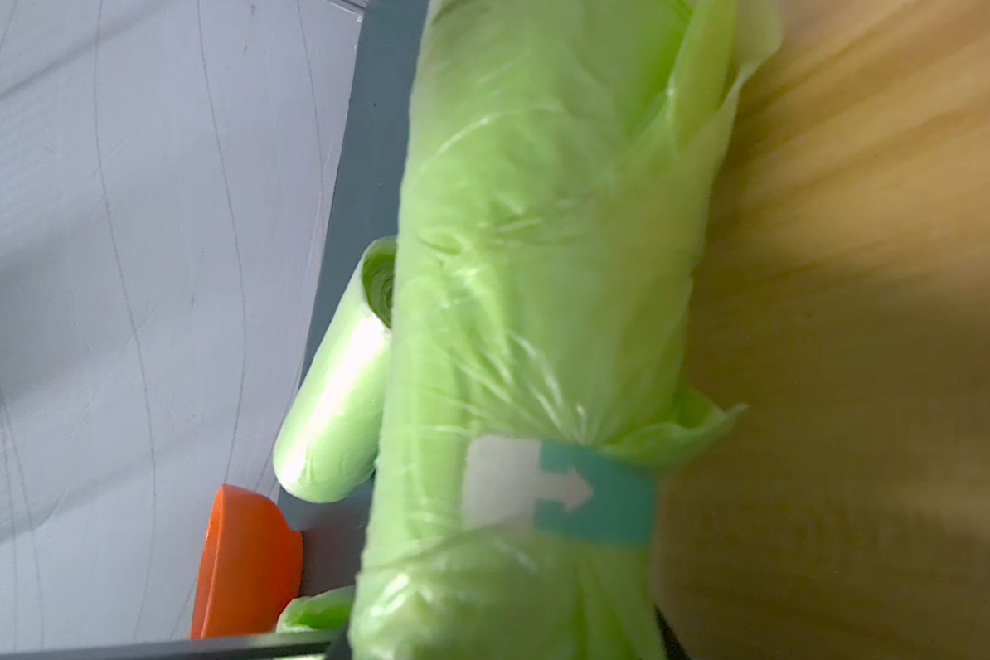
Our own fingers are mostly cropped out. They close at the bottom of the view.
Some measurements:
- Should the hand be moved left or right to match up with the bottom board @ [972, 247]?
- right
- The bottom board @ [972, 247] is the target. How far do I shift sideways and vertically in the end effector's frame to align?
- right: 0.059 m; up: 0.061 m
